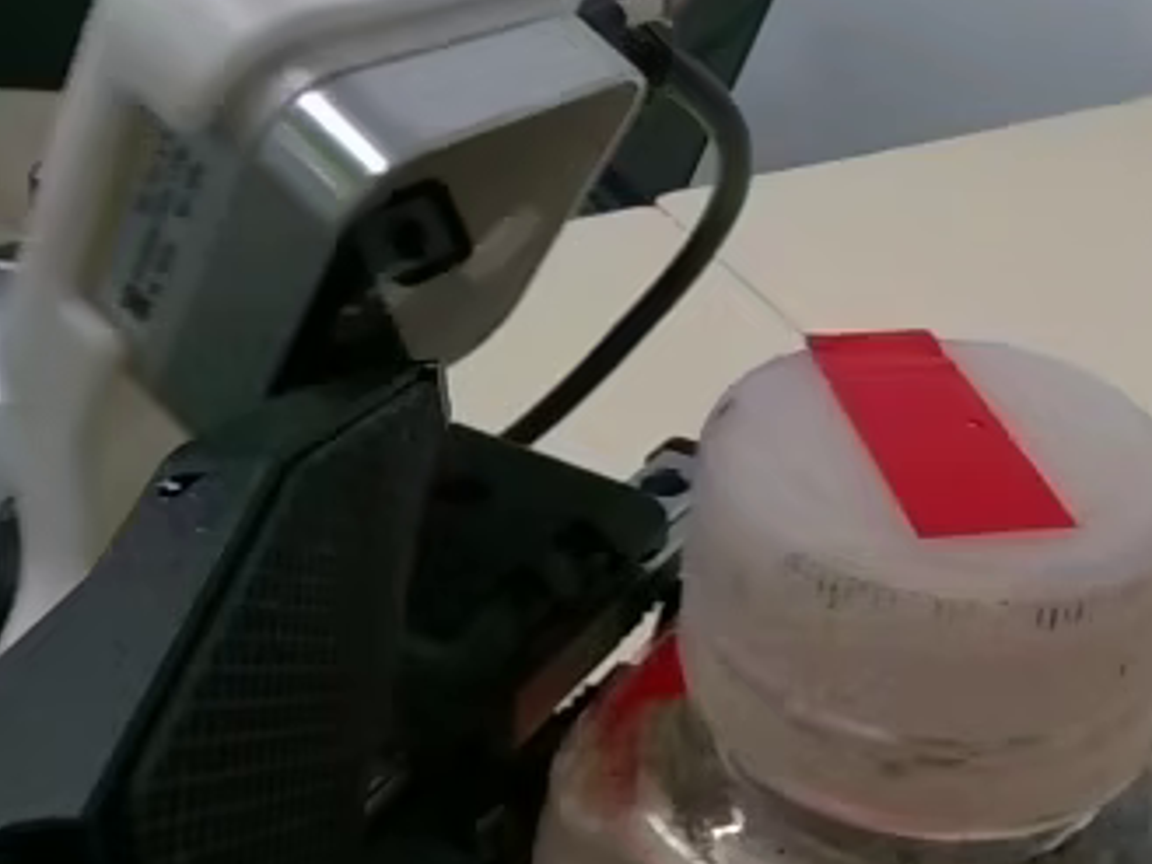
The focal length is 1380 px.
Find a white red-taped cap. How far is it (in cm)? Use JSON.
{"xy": [961, 683], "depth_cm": 8.8}
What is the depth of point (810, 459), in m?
0.099
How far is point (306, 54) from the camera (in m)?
0.105
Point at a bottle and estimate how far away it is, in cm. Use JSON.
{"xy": [898, 778], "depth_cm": 9.2}
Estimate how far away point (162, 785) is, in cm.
6.0
